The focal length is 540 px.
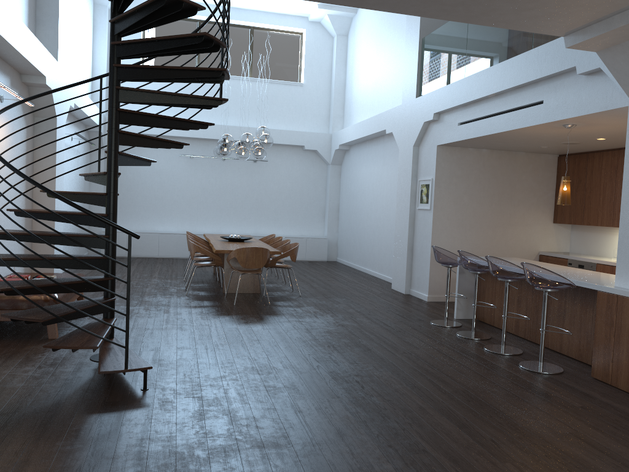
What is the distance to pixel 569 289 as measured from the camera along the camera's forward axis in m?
5.73

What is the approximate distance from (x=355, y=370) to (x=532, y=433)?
1.64m

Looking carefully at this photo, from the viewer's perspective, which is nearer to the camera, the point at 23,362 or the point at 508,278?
the point at 23,362

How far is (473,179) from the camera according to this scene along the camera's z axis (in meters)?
8.84

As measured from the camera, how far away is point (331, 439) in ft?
11.3

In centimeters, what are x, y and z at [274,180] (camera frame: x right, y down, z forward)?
(-104, -144, 1430)

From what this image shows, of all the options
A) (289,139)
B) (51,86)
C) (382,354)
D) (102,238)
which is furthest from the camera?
(289,139)

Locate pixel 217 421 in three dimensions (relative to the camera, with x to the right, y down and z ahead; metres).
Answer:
(-0.65, 1.23, 3.62)

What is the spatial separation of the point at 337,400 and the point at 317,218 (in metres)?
10.7

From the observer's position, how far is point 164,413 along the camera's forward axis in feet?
12.2

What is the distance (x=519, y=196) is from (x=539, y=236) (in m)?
0.79

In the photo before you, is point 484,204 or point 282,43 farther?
point 282,43

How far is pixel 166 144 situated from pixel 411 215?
16.6ft

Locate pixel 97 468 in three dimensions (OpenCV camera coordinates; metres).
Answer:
(-1.16, 1.25, 2.92)

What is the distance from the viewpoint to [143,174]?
1350cm

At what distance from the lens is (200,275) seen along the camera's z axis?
10.6 m

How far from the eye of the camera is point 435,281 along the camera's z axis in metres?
8.80

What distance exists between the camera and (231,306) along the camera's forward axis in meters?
7.61

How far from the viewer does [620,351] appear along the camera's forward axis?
15.4 feet

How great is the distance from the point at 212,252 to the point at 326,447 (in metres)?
5.96

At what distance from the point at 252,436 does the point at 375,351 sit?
2.40m

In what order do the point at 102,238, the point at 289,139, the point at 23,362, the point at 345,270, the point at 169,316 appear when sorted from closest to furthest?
the point at 102,238 → the point at 23,362 → the point at 169,316 → the point at 345,270 → the point at 289,139

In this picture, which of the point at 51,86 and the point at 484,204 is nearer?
the point at 51,86
